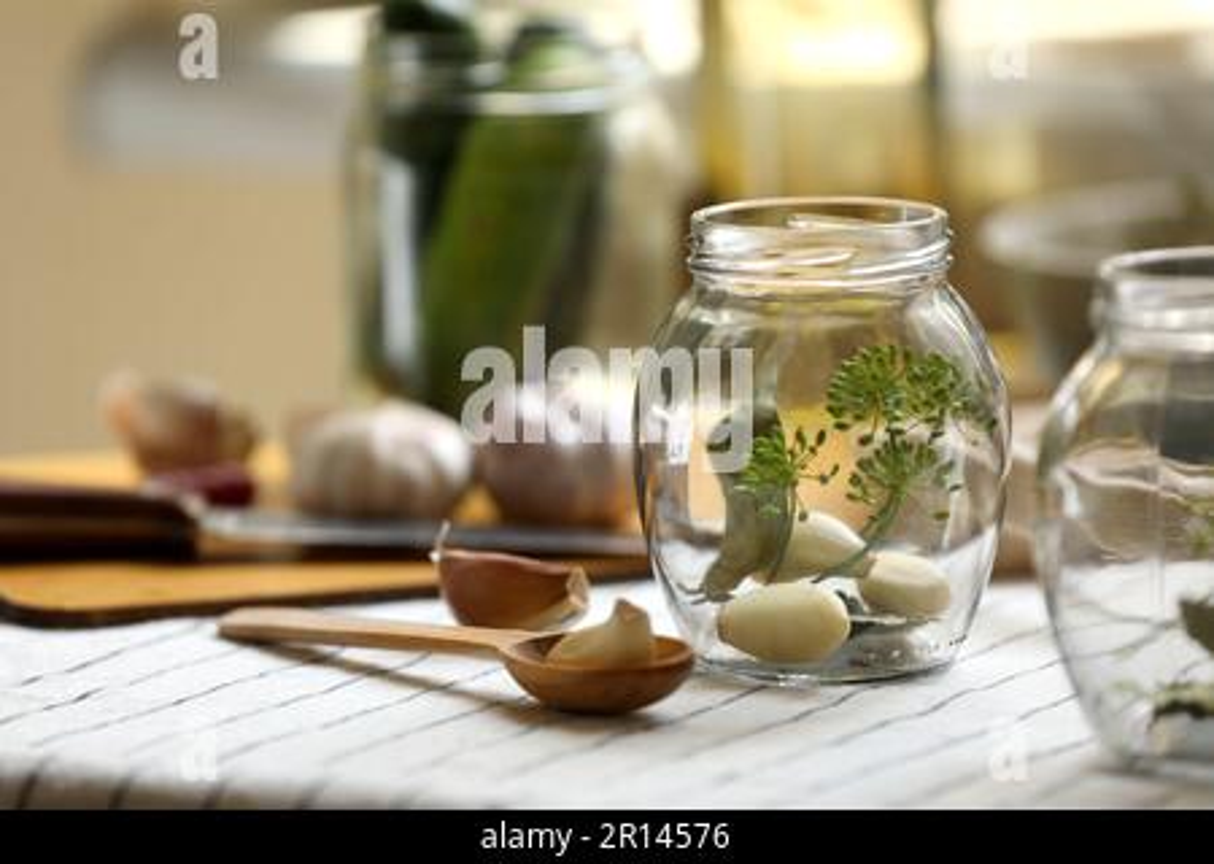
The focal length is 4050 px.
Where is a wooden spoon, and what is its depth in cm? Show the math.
Position in the image: (484, 641)
Edges: (219, 619), (678, 684)
Span in the image = sqrt((678 - 219)^2 + (684 - 619)^2) = 464 px
Real span: about 10.4 cm
Depth = focal length * real span / span in the image = 4050 * 10.4 / 464 = 90.8 cm
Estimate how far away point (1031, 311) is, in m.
1.18
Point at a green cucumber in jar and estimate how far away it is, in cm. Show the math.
Position in the image: (511, 211)
Edges: (443, 409), (575, 36)
Span in the image = sqrt((575 - 443)^2 + (409 - 36)^2) = 396 px
Real span: about 11.7 cm
Depth = focal length * real span / span in the image = 4050 * 11.7 / 396 = 119.7 cm
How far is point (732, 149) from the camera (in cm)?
130.8
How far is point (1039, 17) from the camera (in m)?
1.62
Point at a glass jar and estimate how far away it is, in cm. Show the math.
Position in the image: (824, 441)
Edges: (818, 198), (824, 679)
Span in the image = sqrt((824 - 818)^2 + (679 - 198)^2) = 481 px
Real span: about 11.1 cm
Depth = focal length * real span / span in the image = 4050 * 11.1 / 481 = 93.5 cm
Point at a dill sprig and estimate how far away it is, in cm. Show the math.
Position in the image: (886, 436)
Edges: (754, 495), (972, 384)
Span in the image = sqrt((972 - 754)^2 + (495 - 384)^2) = 245 px
Real span: about 5.6 cm
Depth = focal length * real span / span in the image = 4050 * 5.6 / 245 = 92.6 cm
